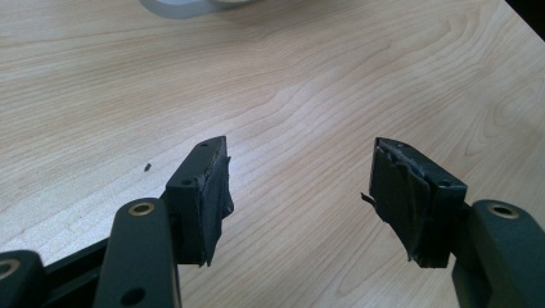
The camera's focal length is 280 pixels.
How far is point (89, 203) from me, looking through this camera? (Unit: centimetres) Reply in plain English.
Point (89, 203) is at a depth of 13.8 cm.
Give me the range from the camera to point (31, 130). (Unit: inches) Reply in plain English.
The distance from the camera to point (31, 130) is 5.6 in.
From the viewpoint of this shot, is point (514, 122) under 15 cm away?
no
